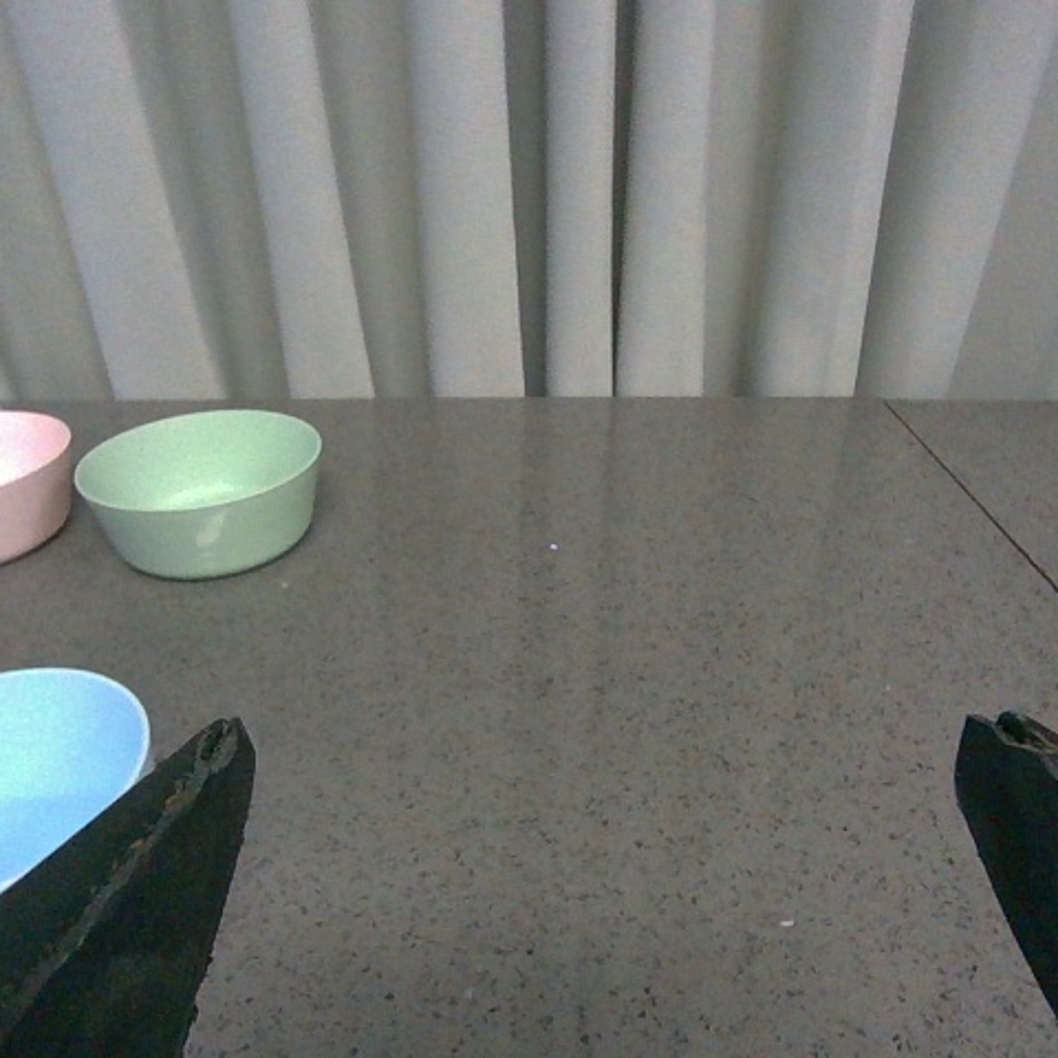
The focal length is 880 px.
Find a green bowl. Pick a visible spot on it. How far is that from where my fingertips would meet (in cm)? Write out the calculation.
Where the fingertips would meet: pixel (579, 737), depth ≈ 10.0 cm
Green bowl: pixel (223, 468), depth ≈ 49.1 cm
Ahead = object depth - fingertip depth = 49.1 - 10.0 = 39.1 cm
Right of the fingertips ≈ -16.8 cm
Down from the fingertips ≈ -6.3 cm
Straight-line distance = √(ahead² + right² + down²) = √(39.1² + (-16.8)² + (-6.3)²) = 43.0 cm
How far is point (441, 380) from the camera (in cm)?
63.3
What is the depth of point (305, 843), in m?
0.285
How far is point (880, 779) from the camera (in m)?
0.305
